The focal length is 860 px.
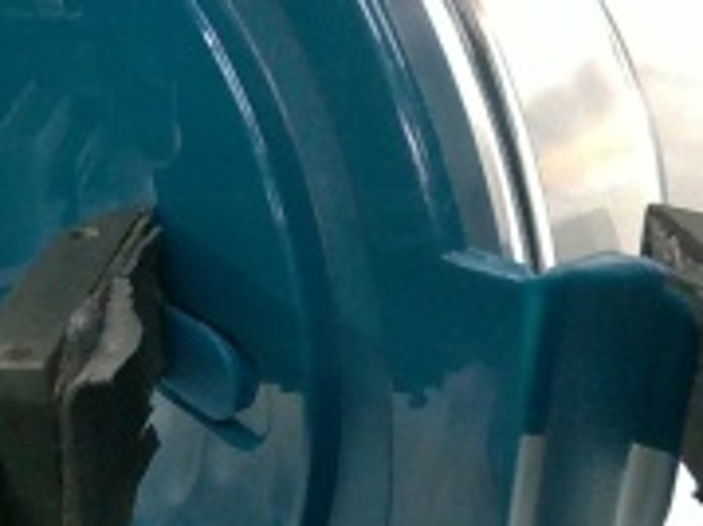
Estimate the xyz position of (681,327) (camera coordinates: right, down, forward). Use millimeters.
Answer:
(31, 6, 81)

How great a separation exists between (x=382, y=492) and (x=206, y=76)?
45mm

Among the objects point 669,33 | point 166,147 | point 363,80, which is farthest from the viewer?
point 669,33

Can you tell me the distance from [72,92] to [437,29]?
5.7 cm

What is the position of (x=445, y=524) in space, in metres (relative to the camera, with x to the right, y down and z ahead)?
(0.008, 0.023, 0.076)

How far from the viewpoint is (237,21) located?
8.3 centimetres

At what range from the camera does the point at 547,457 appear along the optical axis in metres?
0.07

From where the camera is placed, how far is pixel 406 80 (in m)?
0.07

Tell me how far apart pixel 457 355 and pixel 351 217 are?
0.02 meters

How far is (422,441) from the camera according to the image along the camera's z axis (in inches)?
2.99

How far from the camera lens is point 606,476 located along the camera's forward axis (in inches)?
2.87

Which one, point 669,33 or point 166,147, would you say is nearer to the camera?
point 166,147

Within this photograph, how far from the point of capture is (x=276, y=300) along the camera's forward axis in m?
0.09

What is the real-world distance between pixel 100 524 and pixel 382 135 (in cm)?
4.1

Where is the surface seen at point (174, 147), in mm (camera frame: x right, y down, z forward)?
(-20, -13, 93)

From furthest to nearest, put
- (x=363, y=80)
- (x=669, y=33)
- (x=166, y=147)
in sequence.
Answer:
(x=669, y=33) > (x=166, y=147) > (x=363, y=80)

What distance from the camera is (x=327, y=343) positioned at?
0.269ft

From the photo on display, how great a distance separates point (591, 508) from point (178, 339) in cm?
4.7

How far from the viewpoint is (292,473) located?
0.288ft

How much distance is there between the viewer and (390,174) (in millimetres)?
73

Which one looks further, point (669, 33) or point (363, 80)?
point (669, 33)
